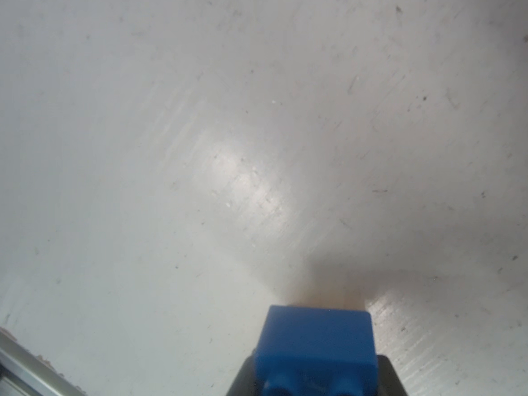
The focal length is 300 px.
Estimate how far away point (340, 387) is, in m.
0.074
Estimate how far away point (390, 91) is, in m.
0.088
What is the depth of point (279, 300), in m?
0.113
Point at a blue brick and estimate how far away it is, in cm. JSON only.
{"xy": [315, 356], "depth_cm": 7.7}
